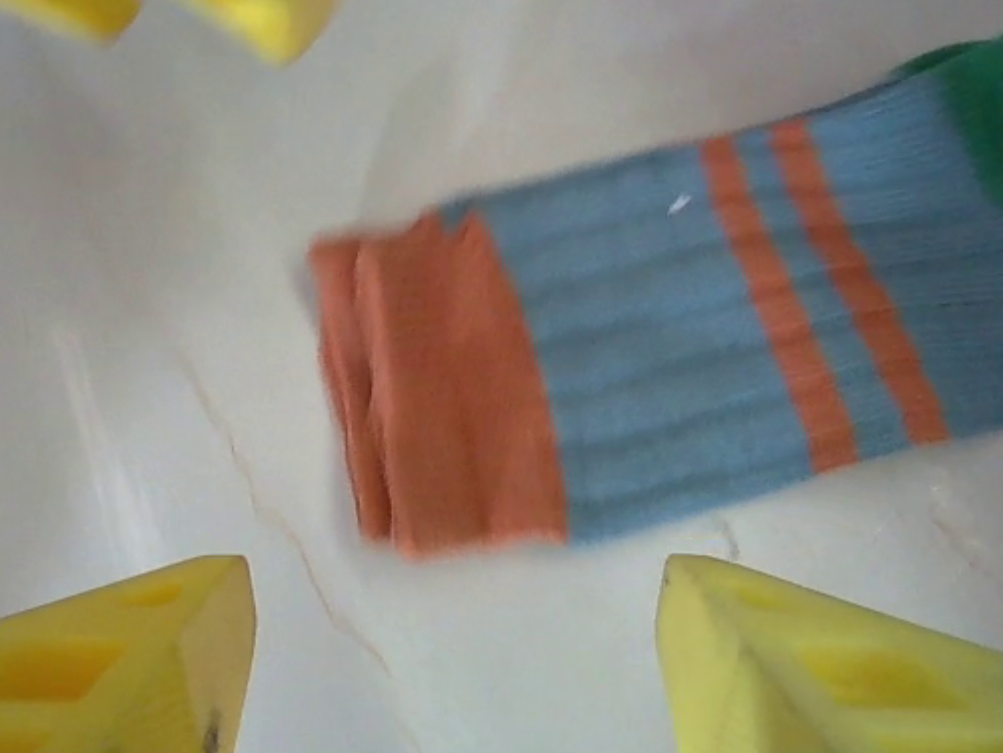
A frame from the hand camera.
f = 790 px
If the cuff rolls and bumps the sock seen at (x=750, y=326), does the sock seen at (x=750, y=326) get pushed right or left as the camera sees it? right
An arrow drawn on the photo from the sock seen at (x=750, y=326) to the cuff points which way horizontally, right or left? left
